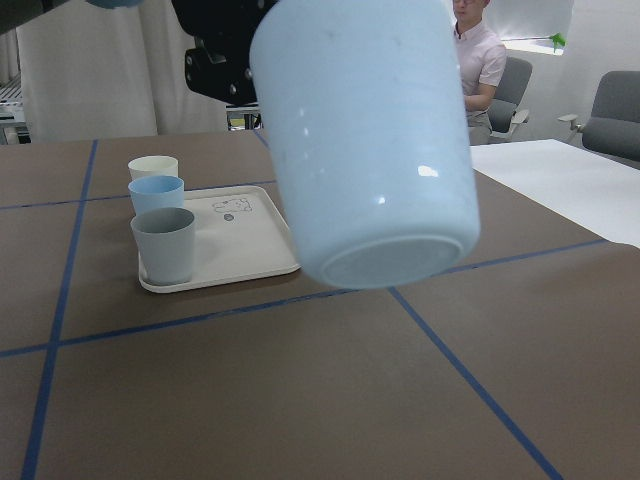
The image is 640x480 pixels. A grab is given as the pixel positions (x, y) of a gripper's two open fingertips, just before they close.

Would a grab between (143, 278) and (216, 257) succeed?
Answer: No

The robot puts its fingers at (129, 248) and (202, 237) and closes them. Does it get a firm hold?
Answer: Yes

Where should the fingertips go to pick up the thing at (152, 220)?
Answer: [[129, 248], [202, 235]]

